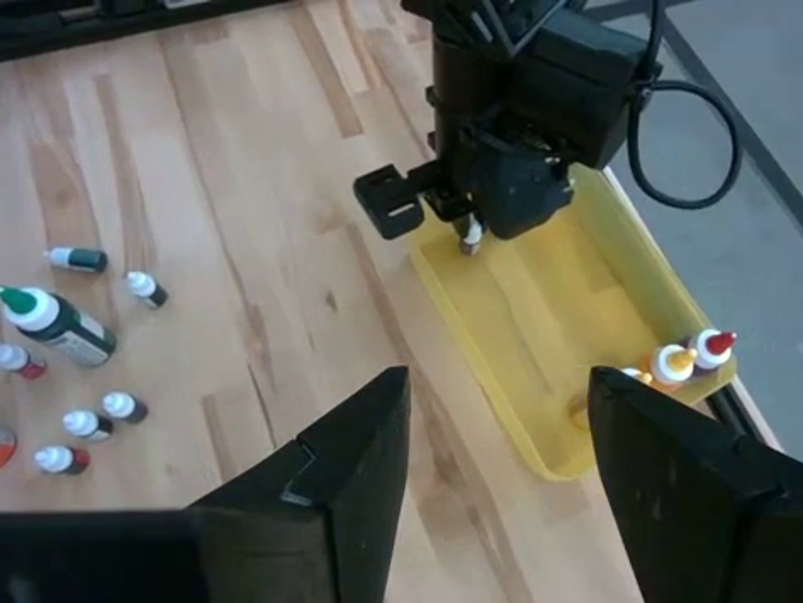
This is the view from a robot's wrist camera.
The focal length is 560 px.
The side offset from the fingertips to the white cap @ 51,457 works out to 11.7 in to the left.
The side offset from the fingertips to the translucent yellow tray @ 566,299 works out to 3.5 in to the right.
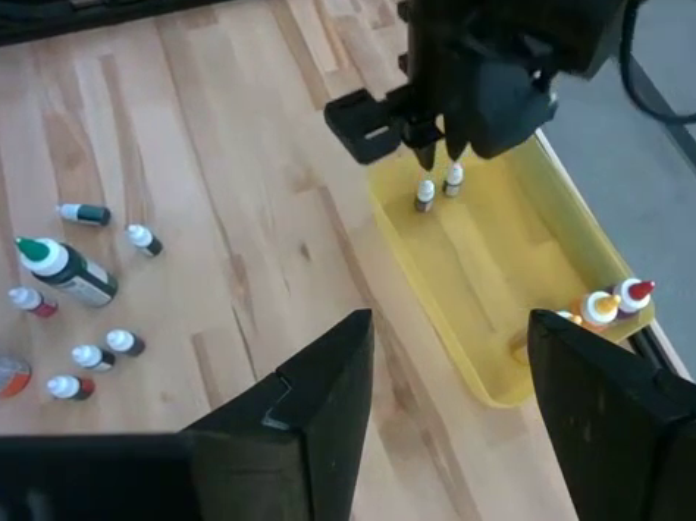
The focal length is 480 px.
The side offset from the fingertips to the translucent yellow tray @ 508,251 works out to 3.5 in to the right.
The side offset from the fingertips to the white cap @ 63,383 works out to 11.8 in to the left.
